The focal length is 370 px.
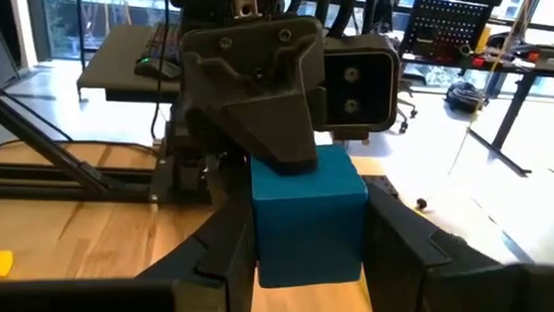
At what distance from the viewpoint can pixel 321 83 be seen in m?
0.172

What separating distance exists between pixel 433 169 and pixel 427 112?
1262 mm

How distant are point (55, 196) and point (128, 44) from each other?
0.692m

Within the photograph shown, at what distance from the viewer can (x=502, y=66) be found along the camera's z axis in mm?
2355

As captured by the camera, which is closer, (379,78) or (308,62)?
(308,62)

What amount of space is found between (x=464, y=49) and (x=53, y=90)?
301.8cm

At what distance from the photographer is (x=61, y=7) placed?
10.100ft

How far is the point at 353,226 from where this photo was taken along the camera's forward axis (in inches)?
3.53

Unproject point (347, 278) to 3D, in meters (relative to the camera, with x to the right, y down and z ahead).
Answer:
(0.019, 0.033, 0.103)

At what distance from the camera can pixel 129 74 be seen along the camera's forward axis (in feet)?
2.998

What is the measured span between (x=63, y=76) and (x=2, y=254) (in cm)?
322.0

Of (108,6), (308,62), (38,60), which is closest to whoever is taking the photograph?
(308,62)

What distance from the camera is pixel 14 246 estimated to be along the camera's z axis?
19.02 inches

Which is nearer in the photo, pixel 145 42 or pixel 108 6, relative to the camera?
pixel 145 42

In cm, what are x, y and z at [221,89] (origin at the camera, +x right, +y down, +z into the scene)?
(-1.9, -2.4, 12.9)

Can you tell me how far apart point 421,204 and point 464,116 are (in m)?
2.019

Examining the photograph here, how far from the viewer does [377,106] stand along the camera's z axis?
173 mm

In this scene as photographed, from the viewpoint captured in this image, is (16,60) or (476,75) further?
(476,75)

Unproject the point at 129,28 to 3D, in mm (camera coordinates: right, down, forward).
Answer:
(-521, -451, 1267)

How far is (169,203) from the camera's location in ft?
1.962

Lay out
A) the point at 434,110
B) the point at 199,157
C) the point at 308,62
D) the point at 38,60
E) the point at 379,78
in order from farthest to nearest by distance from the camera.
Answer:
the point at 434,110 > the point at 38,60 > the point at 199,157 > the point at 379,78 > the point at 308,62

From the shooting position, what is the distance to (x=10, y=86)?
2.843m

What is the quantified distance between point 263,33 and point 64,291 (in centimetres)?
12.7
